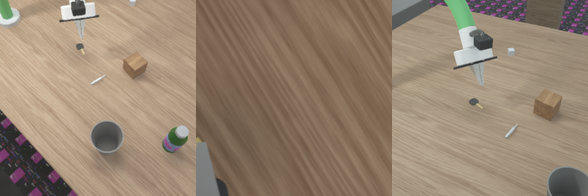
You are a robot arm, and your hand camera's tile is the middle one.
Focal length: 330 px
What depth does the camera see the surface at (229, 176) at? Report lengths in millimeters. I'd estimate 216mm.
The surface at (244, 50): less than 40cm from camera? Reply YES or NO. YES
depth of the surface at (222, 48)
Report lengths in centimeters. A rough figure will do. Depth: 22cm.
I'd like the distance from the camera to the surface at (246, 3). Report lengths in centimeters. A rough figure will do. Roughly 22cm from the viewpoint.
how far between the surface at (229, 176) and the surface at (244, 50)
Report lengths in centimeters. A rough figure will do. ~8cm
